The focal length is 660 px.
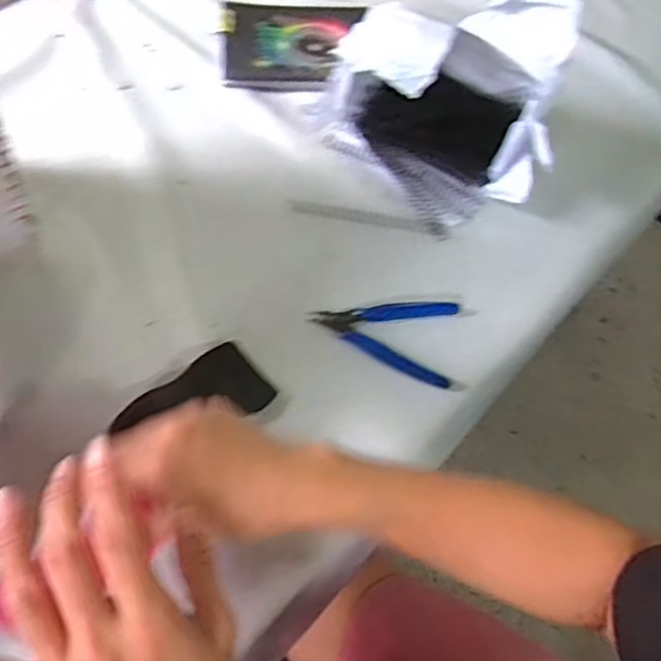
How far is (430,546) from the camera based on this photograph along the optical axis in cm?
35.3

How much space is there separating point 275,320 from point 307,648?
1.080 feet

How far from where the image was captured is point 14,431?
18.38 inches

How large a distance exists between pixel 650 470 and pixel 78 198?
126.5cm

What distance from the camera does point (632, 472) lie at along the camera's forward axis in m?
1.37

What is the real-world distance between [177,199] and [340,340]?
22.1cm

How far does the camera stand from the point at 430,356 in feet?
1.71

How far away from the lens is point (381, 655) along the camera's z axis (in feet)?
1.73

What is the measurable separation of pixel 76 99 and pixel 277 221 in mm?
259

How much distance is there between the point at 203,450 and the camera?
0.34 metres

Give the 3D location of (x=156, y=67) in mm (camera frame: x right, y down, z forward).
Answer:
(-190, -288, 720)

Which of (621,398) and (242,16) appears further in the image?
(621,398)

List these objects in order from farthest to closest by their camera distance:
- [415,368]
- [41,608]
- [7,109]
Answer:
[7,109] > [415,368] > [41,608]

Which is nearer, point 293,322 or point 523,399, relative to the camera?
point 293,322

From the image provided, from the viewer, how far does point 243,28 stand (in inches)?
29.67

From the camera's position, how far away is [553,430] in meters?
1.37

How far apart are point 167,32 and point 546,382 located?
102.6 cm

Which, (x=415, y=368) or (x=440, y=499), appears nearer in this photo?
(x=440, y=499)

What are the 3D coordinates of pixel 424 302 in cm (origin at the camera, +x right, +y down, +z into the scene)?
(8.1, -2.4, 56.4)

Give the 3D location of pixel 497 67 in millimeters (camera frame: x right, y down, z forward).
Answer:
(164, -259, 643)

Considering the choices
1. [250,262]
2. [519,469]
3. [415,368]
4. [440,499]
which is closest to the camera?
[440,499]

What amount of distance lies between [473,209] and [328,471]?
1.170 feet

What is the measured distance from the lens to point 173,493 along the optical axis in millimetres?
331
